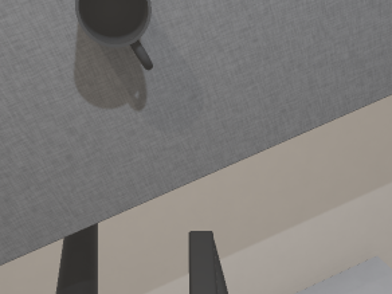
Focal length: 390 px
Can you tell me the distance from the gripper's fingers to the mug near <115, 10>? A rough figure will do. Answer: I'd put it at 0.35 meters.
